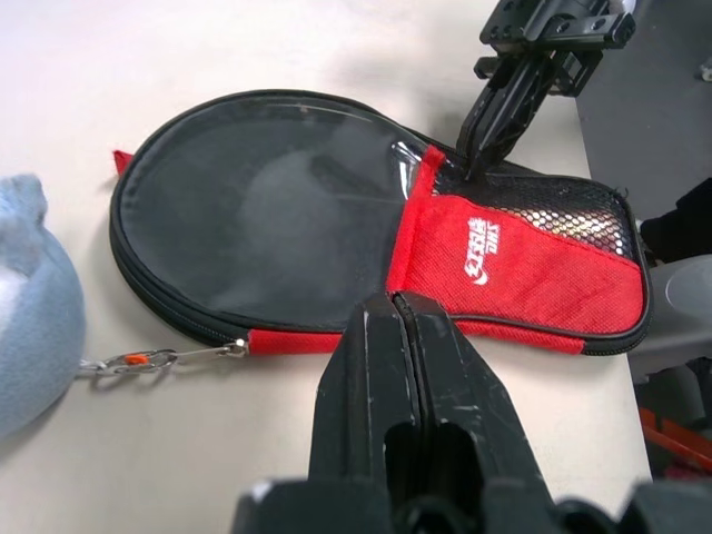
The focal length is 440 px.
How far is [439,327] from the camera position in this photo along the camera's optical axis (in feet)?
0.245

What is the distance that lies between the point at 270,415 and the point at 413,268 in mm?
93

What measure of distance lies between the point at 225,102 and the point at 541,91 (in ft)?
0.585

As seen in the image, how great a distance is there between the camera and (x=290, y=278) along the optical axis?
8.13 inches

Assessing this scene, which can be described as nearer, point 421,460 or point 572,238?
point 421,460

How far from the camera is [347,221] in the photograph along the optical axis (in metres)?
0.230

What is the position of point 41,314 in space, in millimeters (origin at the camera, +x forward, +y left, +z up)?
(162, 118, -17)

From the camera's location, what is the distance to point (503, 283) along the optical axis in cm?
21.2

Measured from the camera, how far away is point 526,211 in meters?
0.240

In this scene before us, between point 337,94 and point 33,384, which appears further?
point 337,94

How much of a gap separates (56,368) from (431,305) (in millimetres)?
166

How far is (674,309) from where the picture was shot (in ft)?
1.264

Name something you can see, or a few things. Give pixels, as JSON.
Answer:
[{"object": "small metal chain", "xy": [167, 357]}]

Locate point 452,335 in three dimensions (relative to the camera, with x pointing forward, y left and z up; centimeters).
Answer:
(7.3, -1.6, -1.1)

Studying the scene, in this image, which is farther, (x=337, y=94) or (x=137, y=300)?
(x=337, y=94)

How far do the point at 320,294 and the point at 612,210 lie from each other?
0.562ft

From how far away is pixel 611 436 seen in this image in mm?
188

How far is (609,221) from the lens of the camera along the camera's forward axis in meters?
0.239
